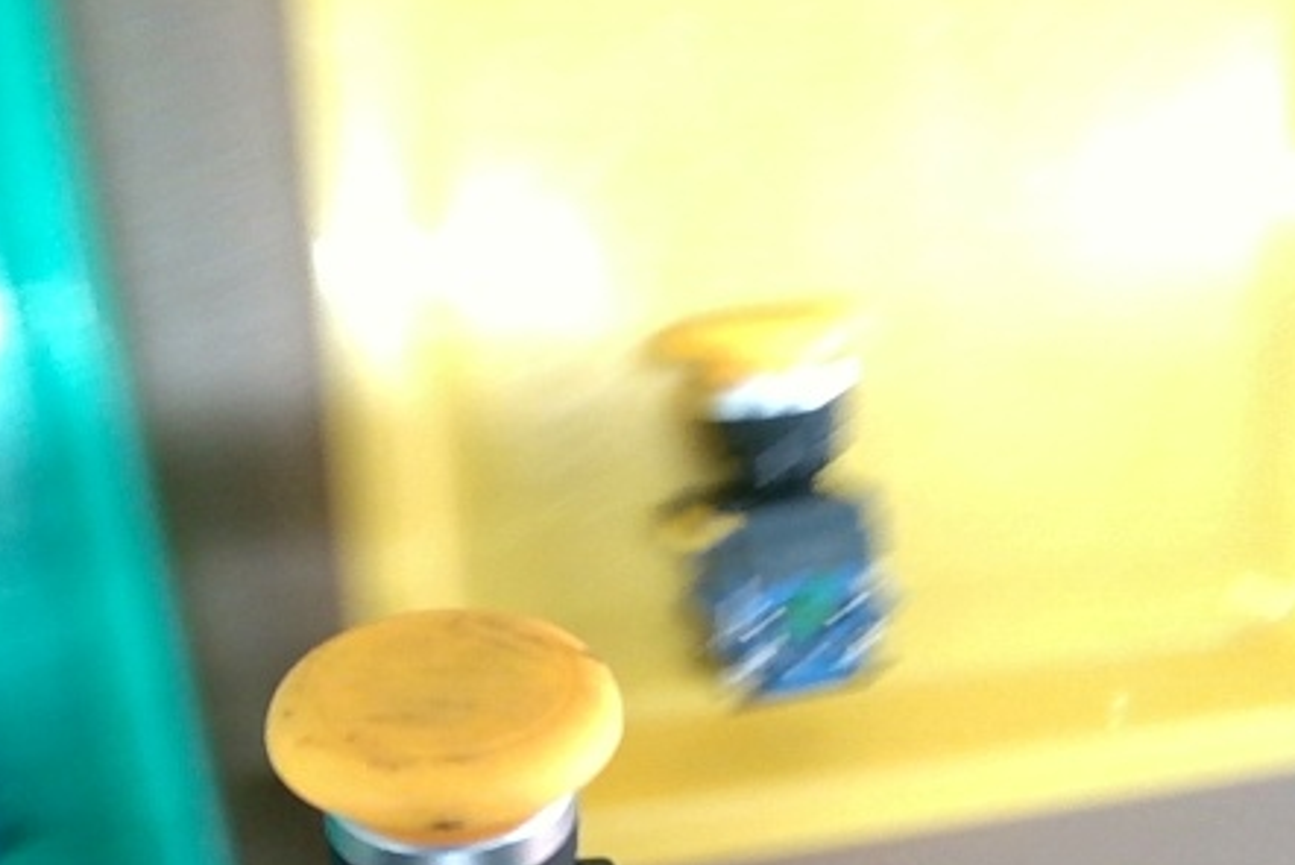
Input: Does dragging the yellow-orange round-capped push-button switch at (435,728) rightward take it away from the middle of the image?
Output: no
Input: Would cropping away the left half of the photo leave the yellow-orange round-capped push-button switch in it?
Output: no
